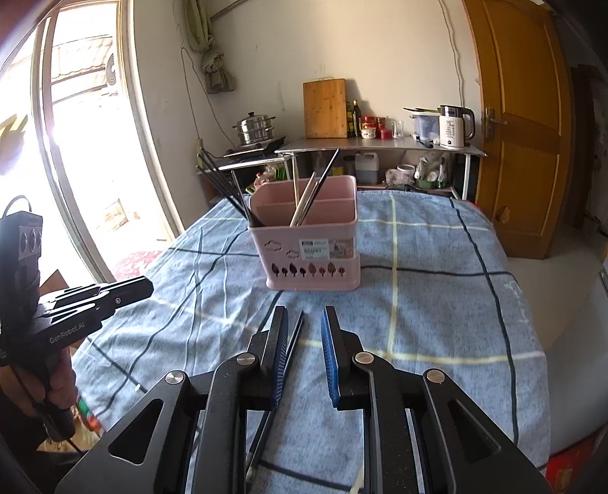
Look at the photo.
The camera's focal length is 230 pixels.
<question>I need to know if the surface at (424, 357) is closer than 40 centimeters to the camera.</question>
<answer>Yep</answer>
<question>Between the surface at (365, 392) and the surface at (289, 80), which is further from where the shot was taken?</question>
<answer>The surface at (289, 80)</answer>
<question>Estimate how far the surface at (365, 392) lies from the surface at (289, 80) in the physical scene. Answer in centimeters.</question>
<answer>187 centimeters</answer>
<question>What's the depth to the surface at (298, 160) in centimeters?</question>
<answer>136 centimeters</answer>
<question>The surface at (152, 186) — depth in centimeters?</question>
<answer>128 centimeters</answer>
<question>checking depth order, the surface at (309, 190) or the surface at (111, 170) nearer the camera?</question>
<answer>The surface at (309, 190)</answer>
